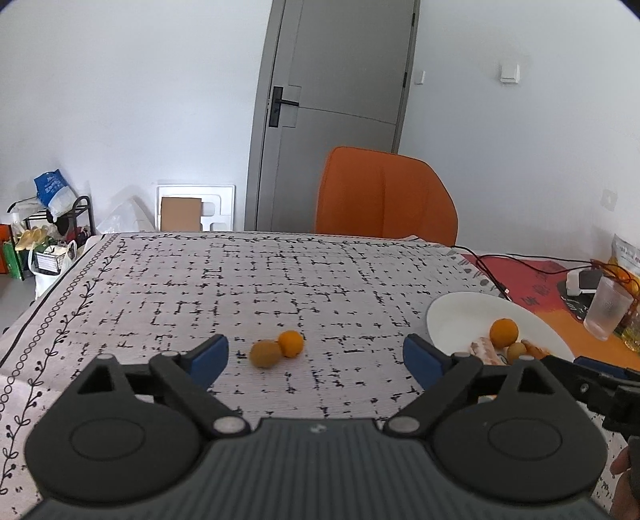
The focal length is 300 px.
> Tell me the distance from the viewpoint to the spot at pixel x=359, y=127.
A: 1611 millimetres B: 3521 millimetres
A
> Depth estimate for the spot at pixel x=171, y=146, please.
A: 1412 millimetres B: 646 millimetres C: 3086 millimetres D: 6746 millimetres
A
> Estimate the real-world distance between the spot at pixel x=359, y=127 and the spot at pixel x=553, y=211.
A: 1207 millimetres B: 722 millimetres
A
> Depth of the spot at pixel x=435, y=204 from the viewer?
A: 850 millimetres B: 548 millimetres
A
> Checking: how far is the spot at pixel x=553, y=211 from my camera right now?
A: 1446 millimetres B: 733 millimetres
B
> Tell me the distance from the viewpoint to the spot at pixel x=247, y=208.
A: 3409 millimetres B: 1684 millimetres C: 831 millimetres
B
> How much distance separates the camera from the spot at pixel x=285, y=309?
A: 631 millimetres B: 1221 millimetres C: 326 millimetres D: 2363 millimetres
C
